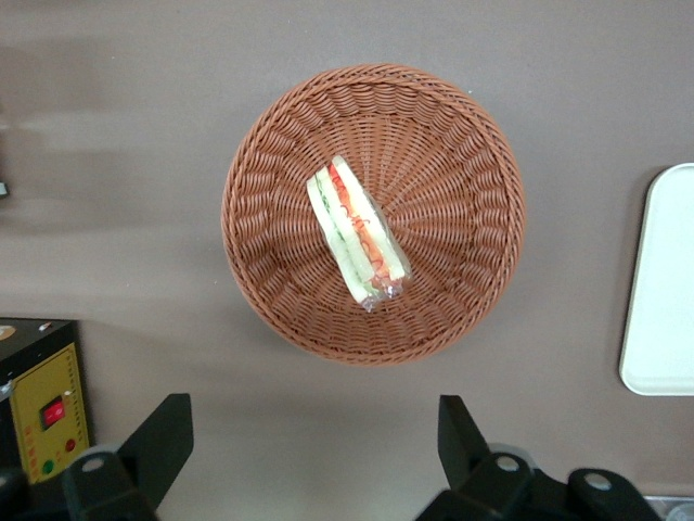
> At which pixel can you see the basket, and how far away, in m?
(272, 294), 0.44 m
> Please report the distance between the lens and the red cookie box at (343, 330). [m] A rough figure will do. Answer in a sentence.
The camera can't see the red cookie box from here.
> Could you estimate how far the point at (124, 373) is from the camera (m)? A rough figure will do. Tell me briefly.
Roughly 0.52 m from the viewpoint.
